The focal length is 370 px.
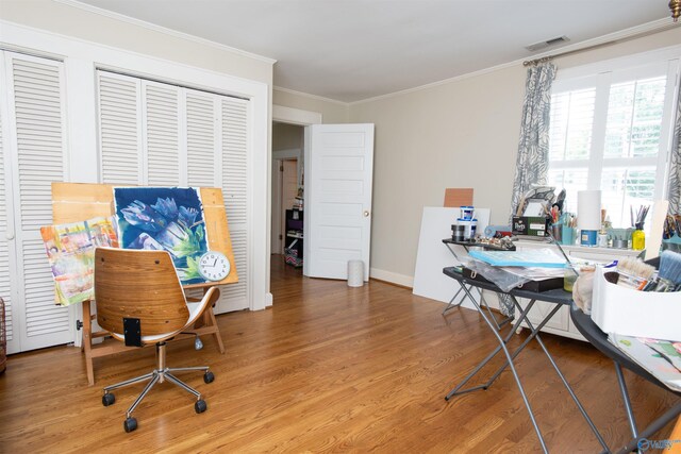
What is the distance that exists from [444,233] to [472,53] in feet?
6.44

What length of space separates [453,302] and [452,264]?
438mm

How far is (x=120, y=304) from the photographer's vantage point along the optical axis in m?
1.97

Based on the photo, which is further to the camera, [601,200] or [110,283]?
[601,200]

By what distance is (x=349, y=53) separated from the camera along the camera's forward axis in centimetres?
373

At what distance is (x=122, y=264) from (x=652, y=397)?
326 centimetres

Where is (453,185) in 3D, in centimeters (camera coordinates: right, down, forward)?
(138, -50, 448)

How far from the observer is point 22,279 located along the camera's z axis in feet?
9.04

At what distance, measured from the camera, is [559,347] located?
3119mm

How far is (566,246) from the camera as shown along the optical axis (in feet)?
10.2

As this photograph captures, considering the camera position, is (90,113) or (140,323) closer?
(140,323)

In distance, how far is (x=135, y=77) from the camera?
316 centimetres

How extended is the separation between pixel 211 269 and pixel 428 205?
2942 mm

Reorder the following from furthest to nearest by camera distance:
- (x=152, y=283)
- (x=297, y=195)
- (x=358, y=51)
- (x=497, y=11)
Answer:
(x=297, y=195) > (x=358, y=51) > (x=497, y=11) > (x=152, y=283)

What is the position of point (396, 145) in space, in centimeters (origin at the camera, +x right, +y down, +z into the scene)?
(78, -115, 517)

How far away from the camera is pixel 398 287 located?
16.7ft

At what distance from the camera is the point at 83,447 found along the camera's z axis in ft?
5.90

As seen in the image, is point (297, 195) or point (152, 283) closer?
point (152, 283)

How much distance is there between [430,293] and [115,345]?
332cm

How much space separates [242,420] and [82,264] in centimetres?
148

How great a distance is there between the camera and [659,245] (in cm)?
152

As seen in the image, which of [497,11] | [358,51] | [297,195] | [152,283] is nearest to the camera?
[152,283]

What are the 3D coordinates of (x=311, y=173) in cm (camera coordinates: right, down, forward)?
(-43, -78, 540)
